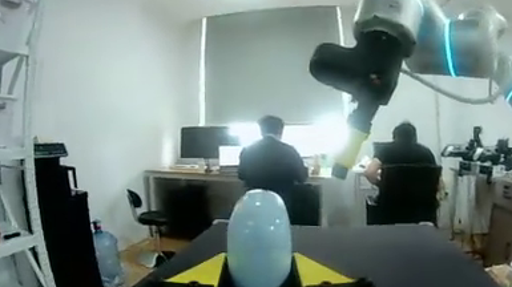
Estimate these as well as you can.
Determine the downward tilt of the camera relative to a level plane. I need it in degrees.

0°

